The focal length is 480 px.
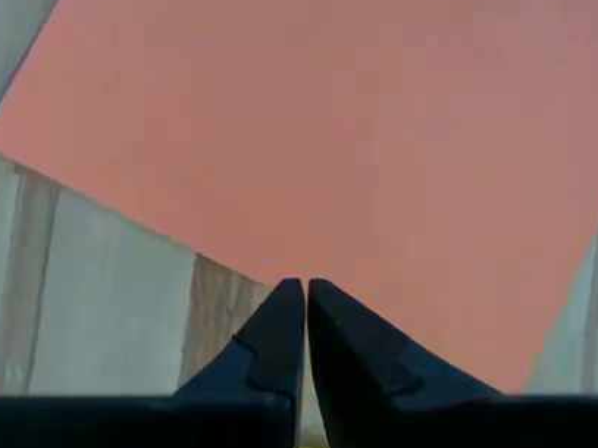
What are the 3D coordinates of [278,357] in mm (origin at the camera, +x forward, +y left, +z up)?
(67, 3, -19)

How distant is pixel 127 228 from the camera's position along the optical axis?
226 millimetres

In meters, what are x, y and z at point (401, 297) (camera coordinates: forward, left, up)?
(0.257, -0.054, -0.039)

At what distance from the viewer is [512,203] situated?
269mm

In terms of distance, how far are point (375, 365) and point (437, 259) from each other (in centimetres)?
20.3

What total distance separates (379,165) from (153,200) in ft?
0.384

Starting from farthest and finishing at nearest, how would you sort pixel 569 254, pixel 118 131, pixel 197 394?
1. pixel 569 254
2. pixel 118 131
3. pixel 197 394

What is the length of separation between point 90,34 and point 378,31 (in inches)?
5.69

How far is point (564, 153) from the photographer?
0.902 ft

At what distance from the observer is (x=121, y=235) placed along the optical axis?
22.6 cm

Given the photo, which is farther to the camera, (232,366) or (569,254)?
(569,254)

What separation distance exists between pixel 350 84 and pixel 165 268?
0.133 metres

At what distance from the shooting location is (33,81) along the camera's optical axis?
21.5 centimetres

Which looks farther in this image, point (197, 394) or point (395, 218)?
point (395, 218)

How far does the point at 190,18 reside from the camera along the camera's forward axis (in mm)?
230

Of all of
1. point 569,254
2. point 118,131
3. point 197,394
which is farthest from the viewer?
point 569,254

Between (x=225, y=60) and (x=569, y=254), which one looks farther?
(x=569, y=254)

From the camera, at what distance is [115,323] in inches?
8.91

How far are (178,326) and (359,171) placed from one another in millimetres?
121

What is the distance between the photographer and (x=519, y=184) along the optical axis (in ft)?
0.884

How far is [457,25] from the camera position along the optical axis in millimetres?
259

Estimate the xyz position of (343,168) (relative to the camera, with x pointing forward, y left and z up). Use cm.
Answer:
(24.8, -2.2, 2.9)

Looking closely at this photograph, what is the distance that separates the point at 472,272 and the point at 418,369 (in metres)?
0.214
